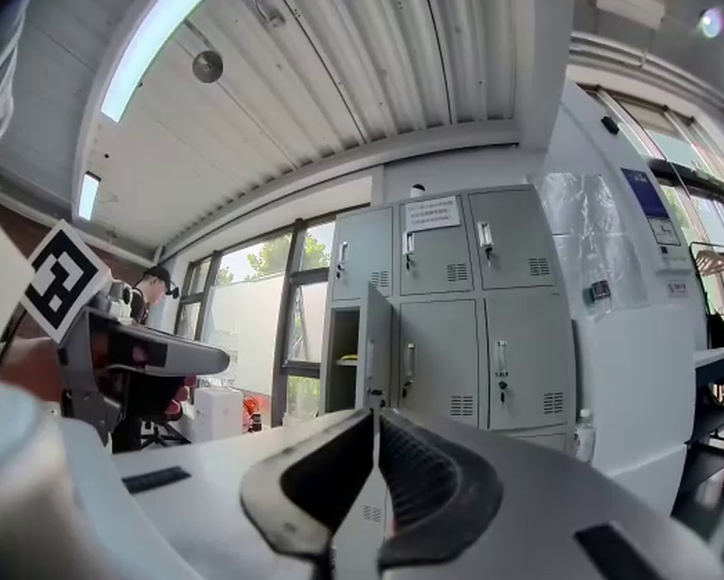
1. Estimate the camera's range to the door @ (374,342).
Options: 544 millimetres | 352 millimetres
544 millimetres
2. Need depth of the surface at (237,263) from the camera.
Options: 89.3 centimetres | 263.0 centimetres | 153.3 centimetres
263.0 centimetres
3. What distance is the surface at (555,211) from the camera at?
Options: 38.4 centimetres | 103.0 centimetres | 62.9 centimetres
62.9 centimetres
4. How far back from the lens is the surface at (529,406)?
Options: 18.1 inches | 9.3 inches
18.1 inches
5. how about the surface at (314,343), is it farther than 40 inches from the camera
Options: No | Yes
Yes
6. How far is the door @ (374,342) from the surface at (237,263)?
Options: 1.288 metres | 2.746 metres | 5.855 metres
2.746 metres
